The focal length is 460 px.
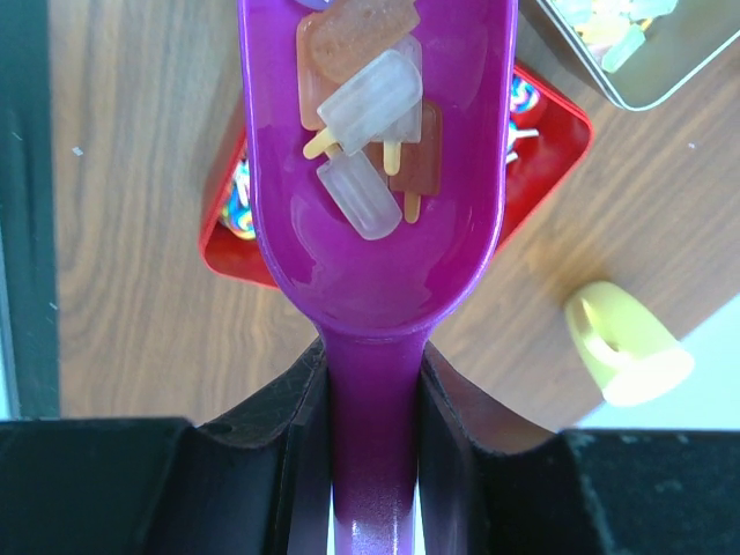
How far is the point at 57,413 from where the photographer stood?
426mm

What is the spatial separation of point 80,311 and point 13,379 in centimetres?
10.8

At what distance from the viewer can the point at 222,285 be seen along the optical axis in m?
0.359

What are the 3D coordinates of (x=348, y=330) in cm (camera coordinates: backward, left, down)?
(-10.3, 0.7, 1.0)

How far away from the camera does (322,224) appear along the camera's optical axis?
0.382 ft

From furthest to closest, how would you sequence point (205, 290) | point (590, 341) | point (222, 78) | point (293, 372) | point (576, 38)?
1. point (590, 341)
2. point (205, 290)
3. point (222, 78)
4. point (576, 38)
5. point (293, 372)

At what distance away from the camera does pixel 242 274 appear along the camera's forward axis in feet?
0.937

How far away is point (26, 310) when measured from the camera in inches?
13.17

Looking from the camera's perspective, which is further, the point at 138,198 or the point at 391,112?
the point at 138,198

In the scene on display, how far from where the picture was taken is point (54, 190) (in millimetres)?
277

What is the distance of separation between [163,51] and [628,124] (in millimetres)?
314

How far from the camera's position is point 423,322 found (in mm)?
105

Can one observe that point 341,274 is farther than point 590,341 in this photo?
No

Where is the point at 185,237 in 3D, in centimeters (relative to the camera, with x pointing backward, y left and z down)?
(-32.1, 13.7, -3.3)

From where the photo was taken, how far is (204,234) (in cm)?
25.4

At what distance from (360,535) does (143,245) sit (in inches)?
10.71

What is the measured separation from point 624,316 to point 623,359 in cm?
4.8

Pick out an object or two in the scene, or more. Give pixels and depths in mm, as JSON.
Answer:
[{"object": "purple scoop", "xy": [376, 254], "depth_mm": 117}]
